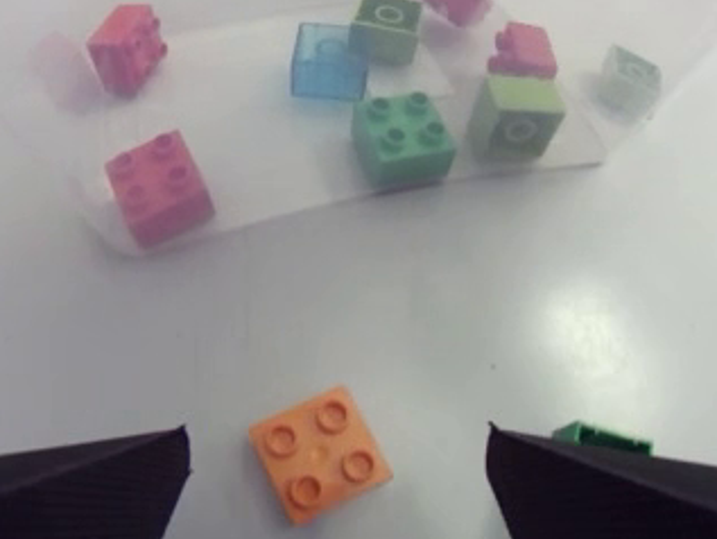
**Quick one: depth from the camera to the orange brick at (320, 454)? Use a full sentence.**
The camera sees the orange brick at (320, 454) at a depth of 14.1 centimeters.

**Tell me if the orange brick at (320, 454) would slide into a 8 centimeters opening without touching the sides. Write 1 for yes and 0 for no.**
1

